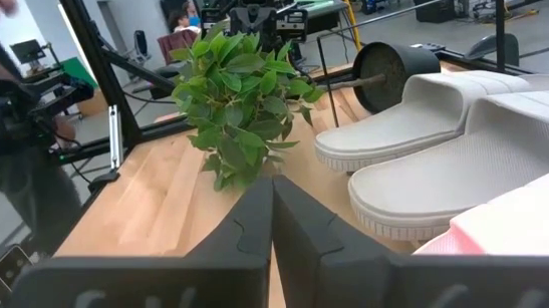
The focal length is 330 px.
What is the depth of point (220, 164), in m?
0.467
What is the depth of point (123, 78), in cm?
79.3
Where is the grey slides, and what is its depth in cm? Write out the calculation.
Pixel: (406, 137)
Edges: (317, 148), (516, 76)
Apparent size = √((516 - 317)² + (148 - 76)²) = 212 px
True size ≈ 20.5 cm
Distance from the camera = focal length × true size / apparent size = 330 × 20.5 / 212 = 31.9 cm
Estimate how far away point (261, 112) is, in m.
0.391
